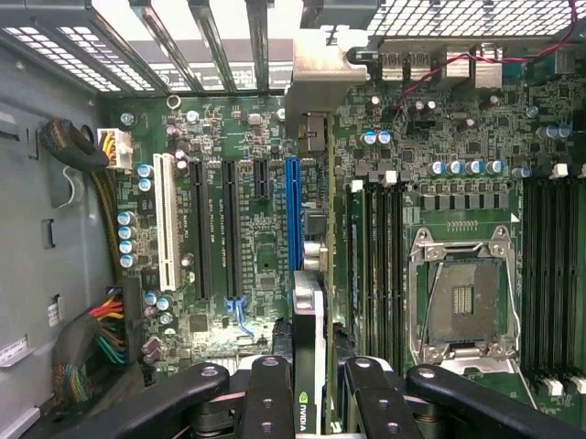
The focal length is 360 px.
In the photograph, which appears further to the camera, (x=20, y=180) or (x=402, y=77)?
(x=402, y=77)

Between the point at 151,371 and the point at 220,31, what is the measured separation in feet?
0.696

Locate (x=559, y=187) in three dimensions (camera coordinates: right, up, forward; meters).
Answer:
(0.184, 0.025, 0.245)

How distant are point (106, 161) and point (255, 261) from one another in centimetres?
10.7

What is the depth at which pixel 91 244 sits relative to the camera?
0.699ft

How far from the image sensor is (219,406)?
9.2cm

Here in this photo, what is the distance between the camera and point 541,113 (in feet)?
0.806

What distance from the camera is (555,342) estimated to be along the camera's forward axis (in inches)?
9.96

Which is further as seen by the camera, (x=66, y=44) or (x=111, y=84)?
(x=111, y=84)

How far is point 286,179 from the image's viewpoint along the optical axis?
0.236 m

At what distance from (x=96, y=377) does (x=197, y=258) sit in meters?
0.086

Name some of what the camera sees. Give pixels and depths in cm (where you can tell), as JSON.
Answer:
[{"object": "silvery end bracket", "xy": [319, 69], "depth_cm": 11.7}, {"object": "gpu", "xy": [309, 301]}, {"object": "empty processor socket", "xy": [462, 297], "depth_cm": 25.0}]

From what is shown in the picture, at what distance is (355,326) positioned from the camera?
246 millimetres

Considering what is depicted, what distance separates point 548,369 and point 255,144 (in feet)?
0.850

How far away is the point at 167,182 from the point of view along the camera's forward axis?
224 millimetres

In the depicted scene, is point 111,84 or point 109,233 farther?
point 109,233

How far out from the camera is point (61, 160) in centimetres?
17.2

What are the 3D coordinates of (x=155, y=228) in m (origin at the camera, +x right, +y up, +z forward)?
(-0.090, -0.003, 0.236)
